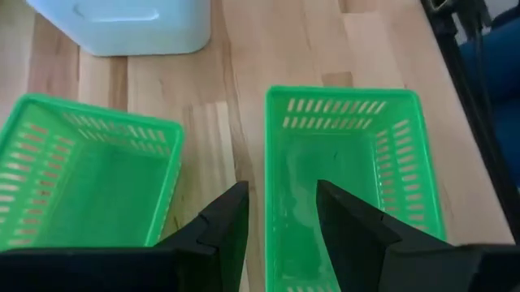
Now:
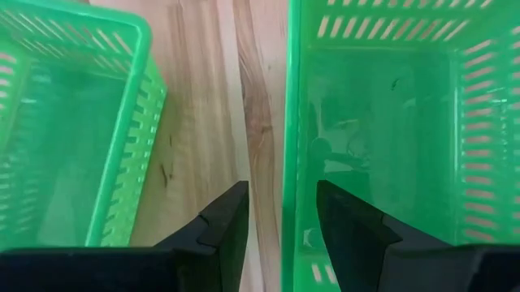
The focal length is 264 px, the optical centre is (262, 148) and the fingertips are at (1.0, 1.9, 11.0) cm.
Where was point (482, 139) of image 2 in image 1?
[390, 191]
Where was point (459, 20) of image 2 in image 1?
[366, 119]
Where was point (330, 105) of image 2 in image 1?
[294, 170]
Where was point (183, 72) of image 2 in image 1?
[191, 150]
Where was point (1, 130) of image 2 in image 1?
[57, 191]
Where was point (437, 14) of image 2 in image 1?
[353, 115]
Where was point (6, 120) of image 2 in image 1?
[61, 183]
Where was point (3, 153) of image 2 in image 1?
[58, 205]
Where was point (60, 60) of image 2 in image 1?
[105, 143]
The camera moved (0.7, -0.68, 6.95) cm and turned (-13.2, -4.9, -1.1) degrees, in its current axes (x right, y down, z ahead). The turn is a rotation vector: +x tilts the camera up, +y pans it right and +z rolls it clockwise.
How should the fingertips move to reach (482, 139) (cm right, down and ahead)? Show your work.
In image 1: (390, 191)
Lens distortion: small
Without the rotation = (390, 191) rotated by (13.2, 4.9, 1.1) degrees = (417, 133)
Shift in x = 417 - 482 = -65 px
Pixels from centre = 417 - 262 = 155 px
Depth = (focal length * move right - pixels from centre * move ahead) / shift = (264 * 0.7 - 155 * 6.95) / (-65) = (184.8 - 1077.25) / (-65) = -892.45 / (-65) = 13.7 cm
Right of the camera: about 11.6 cm
Down from the camera: about -0.4 cm
From the fingertips = (right, down, depth) - fingertips = (11.6, -0.4, 13.7) - (1.0, 1.9, 11.0) = (10.6, -2.3, 2.7) cm
Would closing now pinch that exact spot? no
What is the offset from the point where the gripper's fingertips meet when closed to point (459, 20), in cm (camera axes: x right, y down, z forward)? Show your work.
In image 1: (366, 119)
Lens distortion: small
Without the rotation = (366, 119) rotated by (13.2, 4.9, 1.1) degrees = (401, 55)
Shift in x = 401 - 459 = -58 px
Pixels from centre = 401 - 262 = 139 px
Depth = (focal length * move right - pixels from centre * move ahead) / shift = (264 * 0.7 - 139 * 6.95) / (-58) = (184.8 - 966.05) / (-58) = -781.25 / (-58) = 13.5 cm
Right of the camera = (x - centre x) * depth / focal length = (459 - 262) * 13.5 / 264 = 10.1 cm
Down from the camera = (y - centre y) * depth / focal length = (20 - 148) * 13.5 / 264 = -6.5 cm
From the fingertips = (right, down, depth) - fingertips = (10.1, -6.5, 13.5) - (1.0, 1.9, 11.0) = (9.1, -8.4, 2.5) cm
Would closing now pinch that exact spot? no
